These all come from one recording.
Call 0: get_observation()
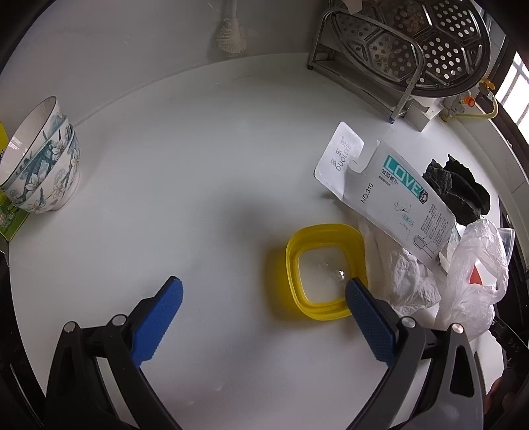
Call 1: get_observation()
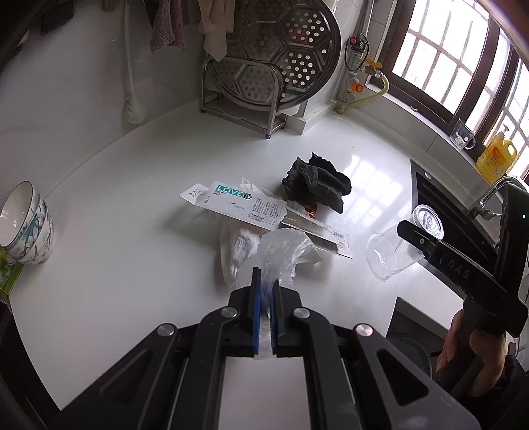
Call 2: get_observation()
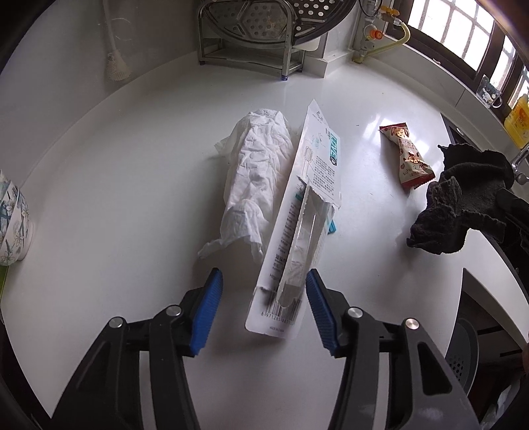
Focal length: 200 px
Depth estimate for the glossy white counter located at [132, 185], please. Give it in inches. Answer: 7.1 inches
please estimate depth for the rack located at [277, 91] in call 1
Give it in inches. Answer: 13.4 inches
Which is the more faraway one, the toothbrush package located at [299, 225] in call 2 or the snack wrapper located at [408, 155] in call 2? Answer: the snack wrapper
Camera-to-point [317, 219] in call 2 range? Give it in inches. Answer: 5.1 inches
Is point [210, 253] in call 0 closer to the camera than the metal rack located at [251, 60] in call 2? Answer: yes
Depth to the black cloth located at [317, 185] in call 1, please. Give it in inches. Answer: 10.4 inches
